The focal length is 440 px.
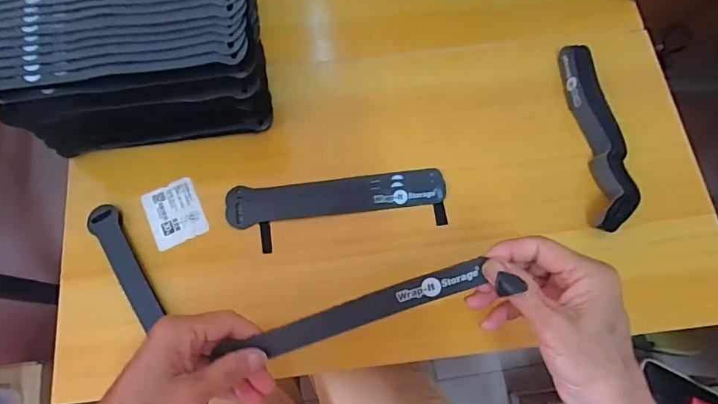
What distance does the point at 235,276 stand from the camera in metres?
0.383

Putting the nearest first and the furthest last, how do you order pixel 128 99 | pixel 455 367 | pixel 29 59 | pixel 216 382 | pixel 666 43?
pixel 216 382 → pixel 29 59 → pixel 128 99 → pixel 455 367 → pixel 666 43

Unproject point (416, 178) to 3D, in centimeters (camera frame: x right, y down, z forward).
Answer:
(5.3, -2.2, 41.4)

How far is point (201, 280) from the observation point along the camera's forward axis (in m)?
0.379

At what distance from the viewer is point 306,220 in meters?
0.405

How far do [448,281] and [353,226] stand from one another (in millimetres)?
125

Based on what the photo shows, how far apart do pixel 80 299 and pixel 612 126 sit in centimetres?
50.8

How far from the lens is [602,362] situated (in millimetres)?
253

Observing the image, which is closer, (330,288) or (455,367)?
(330,288)

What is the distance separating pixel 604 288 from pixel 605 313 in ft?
0.047

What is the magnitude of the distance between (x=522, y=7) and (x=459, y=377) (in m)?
0.726

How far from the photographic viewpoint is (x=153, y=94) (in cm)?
34.9

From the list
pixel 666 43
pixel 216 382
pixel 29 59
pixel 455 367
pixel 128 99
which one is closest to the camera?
pixel 216 382

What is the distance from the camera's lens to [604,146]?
419mm

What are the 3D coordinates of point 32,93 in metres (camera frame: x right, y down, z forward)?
(-0.250, -0.083, 0.323)

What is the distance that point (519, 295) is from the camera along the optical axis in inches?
11.18

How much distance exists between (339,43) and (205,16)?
0.240m

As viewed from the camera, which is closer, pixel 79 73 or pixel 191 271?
pixel 79 73

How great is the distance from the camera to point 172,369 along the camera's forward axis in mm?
252

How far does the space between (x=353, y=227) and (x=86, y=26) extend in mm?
266

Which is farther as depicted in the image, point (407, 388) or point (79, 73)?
point (407, 388)

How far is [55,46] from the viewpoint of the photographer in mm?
314

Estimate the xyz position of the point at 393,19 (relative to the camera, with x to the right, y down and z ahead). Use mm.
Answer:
(41, -218, 530)
